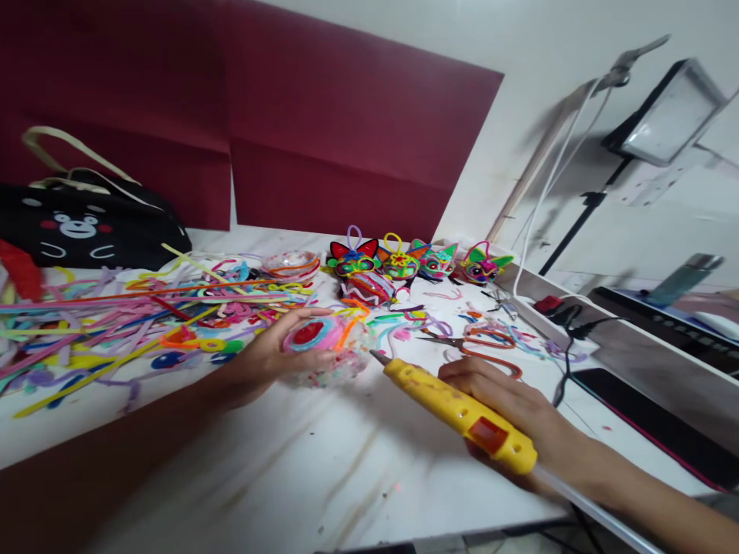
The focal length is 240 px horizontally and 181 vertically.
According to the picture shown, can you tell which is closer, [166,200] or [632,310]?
[166,200]

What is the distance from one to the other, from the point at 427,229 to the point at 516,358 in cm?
44.1

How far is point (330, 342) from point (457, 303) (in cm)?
36.8

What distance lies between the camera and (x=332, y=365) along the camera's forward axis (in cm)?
21.7

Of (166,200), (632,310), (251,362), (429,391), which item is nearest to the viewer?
(429,391)

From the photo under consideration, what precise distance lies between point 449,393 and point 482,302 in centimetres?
43.0

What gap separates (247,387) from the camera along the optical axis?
0.20 metres

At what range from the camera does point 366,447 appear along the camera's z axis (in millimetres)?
226

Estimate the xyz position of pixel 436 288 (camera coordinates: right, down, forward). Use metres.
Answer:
(0.162, 0.035, 0.570)

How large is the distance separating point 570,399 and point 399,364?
0.981 ft

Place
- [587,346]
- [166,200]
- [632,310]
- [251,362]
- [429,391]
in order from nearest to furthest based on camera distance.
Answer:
[429,391]
[251,362]
[587,346]
[166,200]
[632,310]

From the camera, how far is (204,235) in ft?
1.90

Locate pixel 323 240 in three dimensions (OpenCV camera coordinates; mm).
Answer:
(-114, -120, 603)

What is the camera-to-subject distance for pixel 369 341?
24.2cm

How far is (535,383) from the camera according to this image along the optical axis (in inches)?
12.89

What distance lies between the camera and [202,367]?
0.28 m

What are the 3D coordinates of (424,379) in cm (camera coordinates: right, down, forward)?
(3.9, 9.5, 16.7)

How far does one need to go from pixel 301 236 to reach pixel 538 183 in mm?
625

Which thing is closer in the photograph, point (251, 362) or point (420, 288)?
point (251, 362)

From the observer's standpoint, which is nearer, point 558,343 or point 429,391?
point 429,391

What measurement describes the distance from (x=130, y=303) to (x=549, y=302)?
0.68 meters

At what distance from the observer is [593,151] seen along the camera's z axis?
51.6 cm

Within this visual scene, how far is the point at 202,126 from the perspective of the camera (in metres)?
0.46
